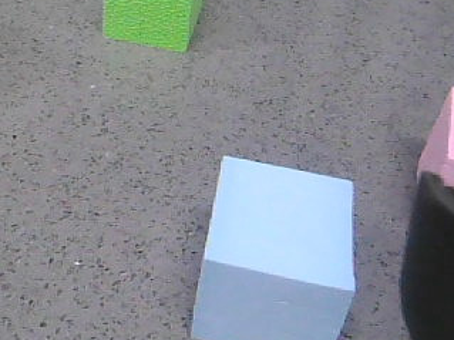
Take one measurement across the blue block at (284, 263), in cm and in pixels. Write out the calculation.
True size: about 6.0 cm
Opposite edges: (205, 248), (353, 277)
Size in the image = sqrt((353 - 205)^2 + (277 - 248)^2) = 151 px
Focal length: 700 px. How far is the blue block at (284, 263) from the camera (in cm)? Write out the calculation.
Depth = focal length * true size / size in the image = 700 * 6.0 / 151 = 27.8 cm
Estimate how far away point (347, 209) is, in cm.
30.8
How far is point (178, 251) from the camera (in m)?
0.356
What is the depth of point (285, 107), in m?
0.449
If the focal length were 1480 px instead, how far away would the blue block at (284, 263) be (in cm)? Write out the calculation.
Depth = focal length * true size / size in the image = 1480 * 6.0 / 151 = 58.8 cm
